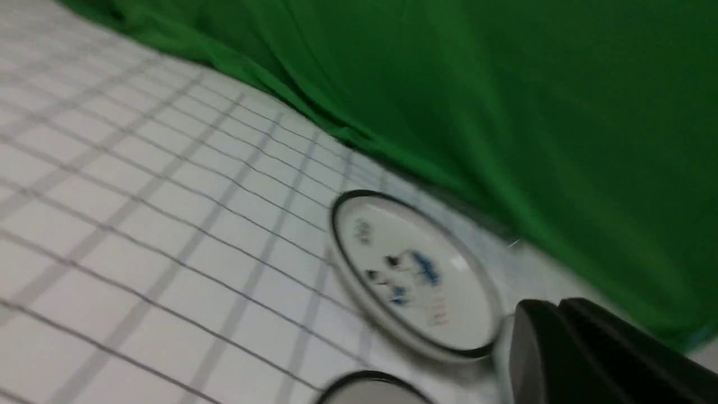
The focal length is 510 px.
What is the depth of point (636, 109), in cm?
65.1
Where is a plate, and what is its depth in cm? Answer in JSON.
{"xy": [412, 275], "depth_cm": 44.3}
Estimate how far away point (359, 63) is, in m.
0.609
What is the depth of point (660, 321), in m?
0.766
